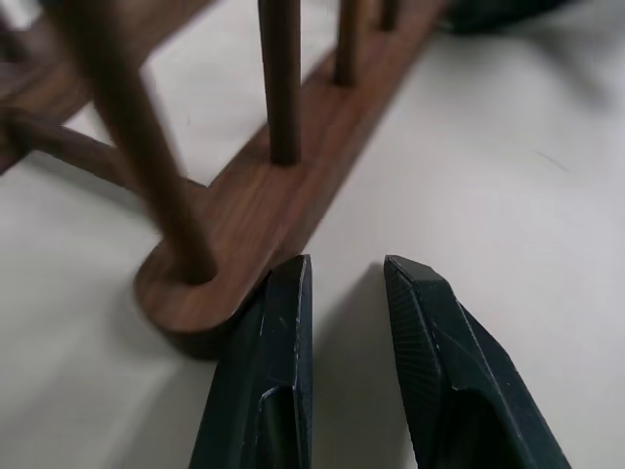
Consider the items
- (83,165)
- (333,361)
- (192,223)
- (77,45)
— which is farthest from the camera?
(83,165)

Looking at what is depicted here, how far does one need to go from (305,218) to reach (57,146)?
86 millimetres

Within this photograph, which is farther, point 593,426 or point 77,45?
point 593,426

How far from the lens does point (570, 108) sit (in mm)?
146

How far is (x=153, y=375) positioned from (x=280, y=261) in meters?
0.040

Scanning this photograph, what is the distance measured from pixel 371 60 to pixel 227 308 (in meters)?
0.103

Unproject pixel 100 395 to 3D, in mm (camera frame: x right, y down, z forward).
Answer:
(-48, 36, 87)

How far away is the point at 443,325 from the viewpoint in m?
0.068

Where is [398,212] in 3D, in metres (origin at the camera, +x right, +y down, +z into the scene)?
(0.026, -0.007, 0.117)

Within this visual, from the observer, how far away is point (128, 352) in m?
0.092

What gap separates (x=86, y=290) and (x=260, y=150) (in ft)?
0.195

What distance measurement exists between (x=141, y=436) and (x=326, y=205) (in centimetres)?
7.4

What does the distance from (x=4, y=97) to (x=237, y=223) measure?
10.2cm

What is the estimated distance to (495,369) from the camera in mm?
63

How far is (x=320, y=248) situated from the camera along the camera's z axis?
0.110 meters

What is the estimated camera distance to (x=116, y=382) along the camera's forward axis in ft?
0.290

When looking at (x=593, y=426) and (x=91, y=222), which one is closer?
(x=593, y=426)

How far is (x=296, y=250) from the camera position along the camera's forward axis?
0.103m

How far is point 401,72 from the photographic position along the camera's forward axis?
0.459 feet

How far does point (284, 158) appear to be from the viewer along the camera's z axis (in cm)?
10.4

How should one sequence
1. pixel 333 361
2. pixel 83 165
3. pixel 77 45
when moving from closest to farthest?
1. pixel 77 45
2. pixel 333 361
3. pixel 83 165

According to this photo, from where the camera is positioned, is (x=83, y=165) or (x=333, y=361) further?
(x=83, y=165)

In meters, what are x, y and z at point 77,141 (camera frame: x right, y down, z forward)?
(-0.072, -0.029, 0.118)
